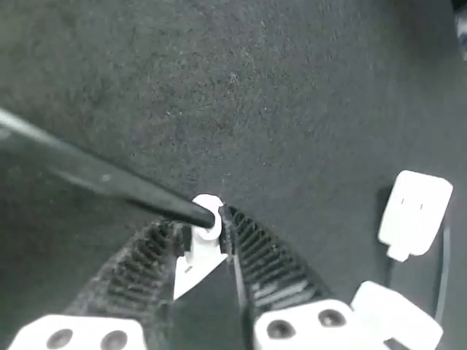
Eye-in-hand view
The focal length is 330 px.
the white plug @ (419, 200) major axis length (millimeters): 59
camera depth of the white plug @ (419, 200) (millimeters): 213
